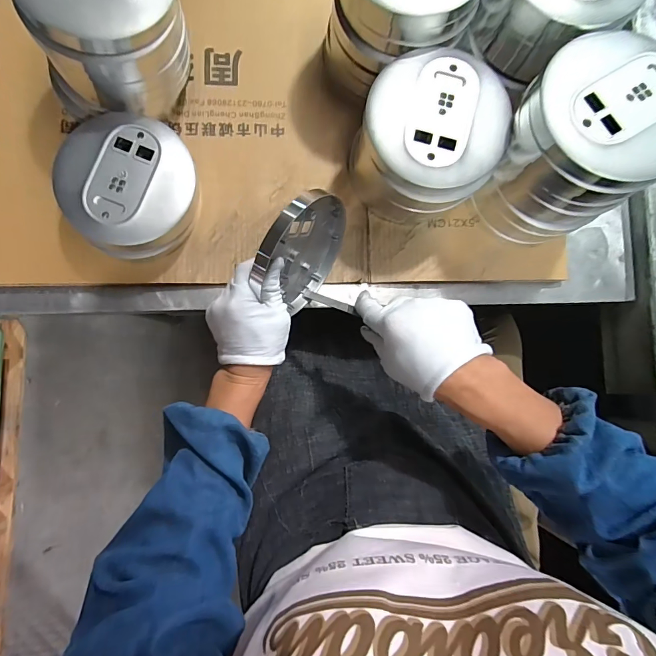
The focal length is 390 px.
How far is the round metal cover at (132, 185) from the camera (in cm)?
40.5
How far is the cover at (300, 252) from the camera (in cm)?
39.3
